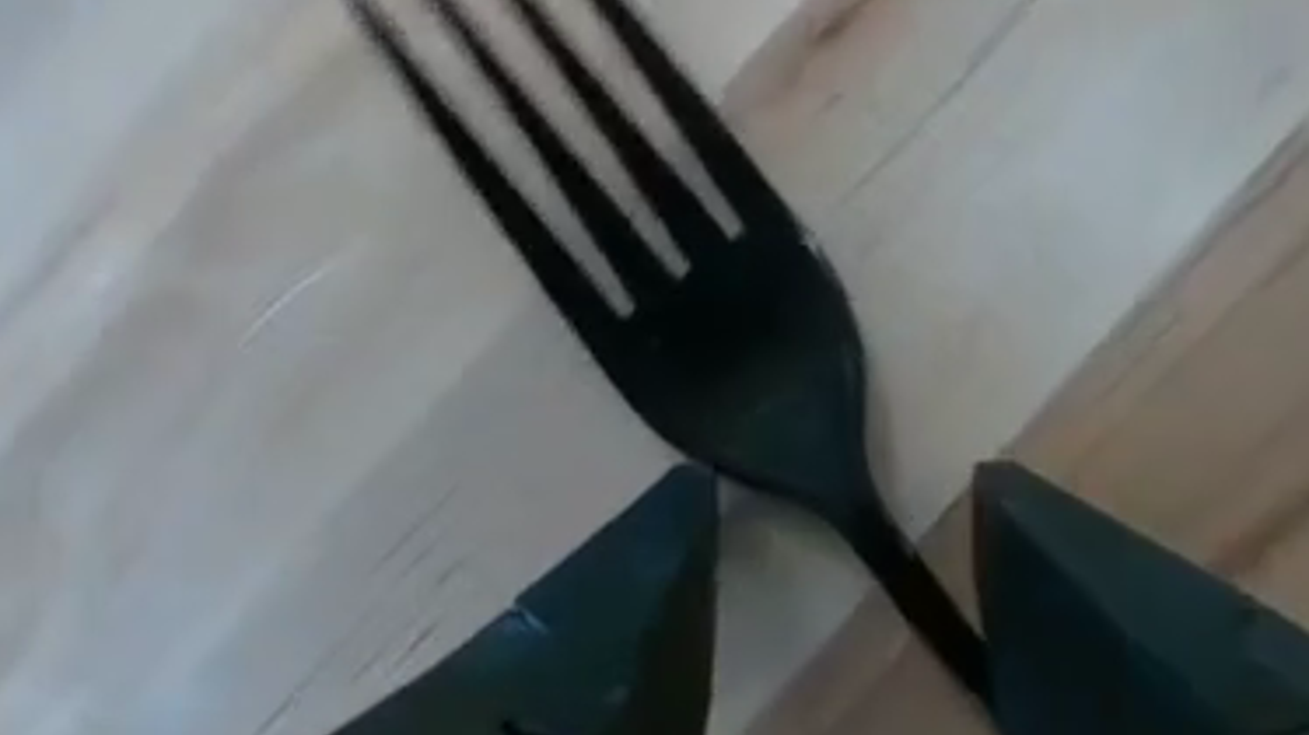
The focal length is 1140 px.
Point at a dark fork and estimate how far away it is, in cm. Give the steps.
Location: (729, 355)
Edges: (606, 375), (802, 234)
Size in the image = √((802 - 606)² + (375 - 234)²) = 241 px
Actual size ≈ 2.1 cm
Depth = focal length · actual size / size in the image = 1140 · 2.1 / 241 = 9.9 cm
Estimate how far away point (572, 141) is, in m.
0.10
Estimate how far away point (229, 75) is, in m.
0.10
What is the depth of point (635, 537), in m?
0.09
